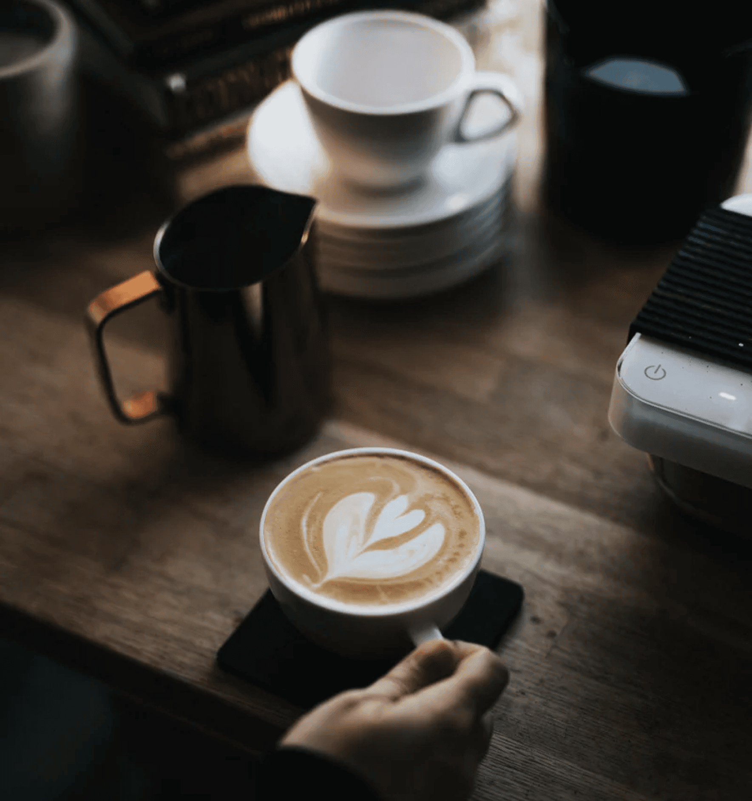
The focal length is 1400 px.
(1) Could you work out the distance between the coffee drink in cup near column 372, row 529 and the black square coaster near column 337, row 674? Answer in centimeters.
Solution: Around 6.7 cm
(2) Looking at this photo, what's the depth of the white cup on saucer near column 391, row 94? Answer in centimeters.
Solution: Around 76.7 cm
(3) Range to the black square coaster? Answer in centimeters.
Solution: Around 58.8 cm
(4) Distance from the stack of white saucer near column 392, row 220 to the white cup on saucer near column 391, row 94? Answer in centimeters.
Solution: Around 9.4 cm
(5) Point column 414, row 81 and point column 574, row 117: distance? Answer in centimeters.
Solution: Around 9.5 cm
(6) Tell me how far into the scene the stack of white saucer near column 392, row 220 sits, measured from the camera. Answer in centimeters.
Solution: Around 71.2 cm
